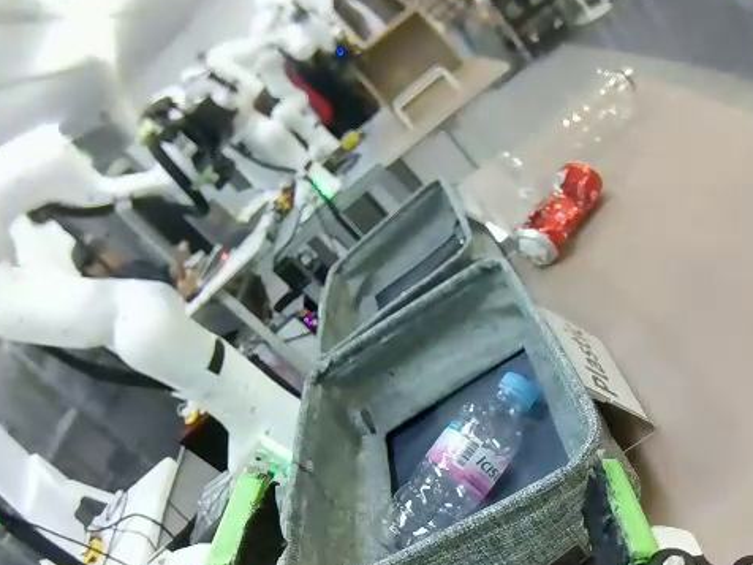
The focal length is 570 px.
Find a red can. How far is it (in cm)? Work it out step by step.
Position in the image: (563, 211)
Edges: (543, 201), (580, 228)
Apparent span = √((580 − 543)² + (228 − 201)²) = 46 px
Real span ≈ 5.0 cm
Distance from the camera = focal length × real span / apparent span = 570 × 5.0 / 46 = 62.0 cm
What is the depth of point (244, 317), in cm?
231.4
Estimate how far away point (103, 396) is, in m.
3.302
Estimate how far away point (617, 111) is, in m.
0.742
